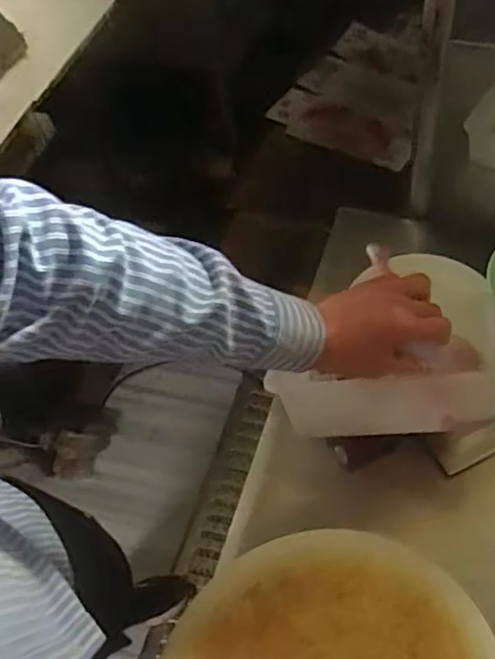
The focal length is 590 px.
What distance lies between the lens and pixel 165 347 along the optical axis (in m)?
0.47

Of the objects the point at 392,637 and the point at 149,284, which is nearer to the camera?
the point at 149,284

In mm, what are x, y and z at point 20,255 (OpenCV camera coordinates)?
(-132, -40, 395)

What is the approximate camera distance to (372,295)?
0.55 m

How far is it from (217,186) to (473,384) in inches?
78.56

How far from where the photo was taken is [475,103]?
49.53 inches

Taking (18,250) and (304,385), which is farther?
(304,385)

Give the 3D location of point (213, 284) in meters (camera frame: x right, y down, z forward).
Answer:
(-0.023, -0.031, 0.483)

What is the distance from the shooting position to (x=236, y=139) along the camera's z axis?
92.81 inches

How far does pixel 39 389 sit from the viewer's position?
1.74m

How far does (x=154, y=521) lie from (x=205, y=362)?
471 mm

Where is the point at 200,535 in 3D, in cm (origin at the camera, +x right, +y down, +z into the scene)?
(-12.0, 54.3, 151.3)

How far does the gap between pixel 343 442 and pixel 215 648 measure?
30.0 cm

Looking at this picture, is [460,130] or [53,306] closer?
[53,306]

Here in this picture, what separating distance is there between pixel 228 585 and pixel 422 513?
0.28 meters

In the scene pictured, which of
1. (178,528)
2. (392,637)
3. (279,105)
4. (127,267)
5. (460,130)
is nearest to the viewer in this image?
(127,267)

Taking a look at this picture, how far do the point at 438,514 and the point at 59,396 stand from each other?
49.83 inches

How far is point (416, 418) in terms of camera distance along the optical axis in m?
0.64

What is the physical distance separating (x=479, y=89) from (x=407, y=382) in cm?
87.1

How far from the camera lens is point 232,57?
2106 millimetres

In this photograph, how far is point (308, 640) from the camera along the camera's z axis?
612 mm

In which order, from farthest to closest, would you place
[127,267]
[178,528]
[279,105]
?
[279,105], [178,528], [127,267]

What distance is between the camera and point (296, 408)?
0.67 meters
